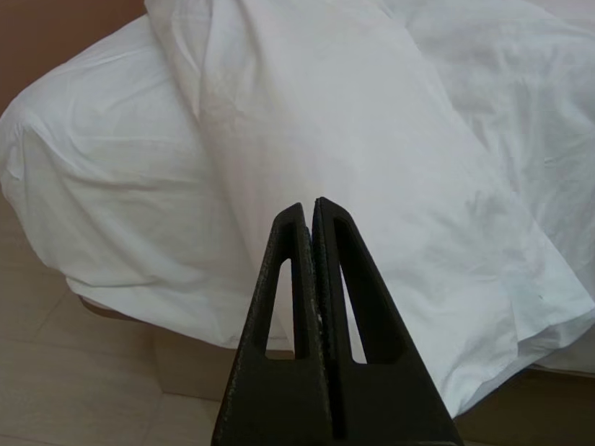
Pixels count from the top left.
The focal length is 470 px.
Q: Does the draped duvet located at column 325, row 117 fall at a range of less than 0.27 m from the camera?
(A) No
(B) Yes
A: A
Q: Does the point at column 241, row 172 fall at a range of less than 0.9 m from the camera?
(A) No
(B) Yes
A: B
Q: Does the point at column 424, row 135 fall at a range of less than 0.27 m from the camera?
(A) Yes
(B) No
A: B
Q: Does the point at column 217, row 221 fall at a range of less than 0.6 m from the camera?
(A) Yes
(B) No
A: A
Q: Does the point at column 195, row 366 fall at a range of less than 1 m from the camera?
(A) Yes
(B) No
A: A
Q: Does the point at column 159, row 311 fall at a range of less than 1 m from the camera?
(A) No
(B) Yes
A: B
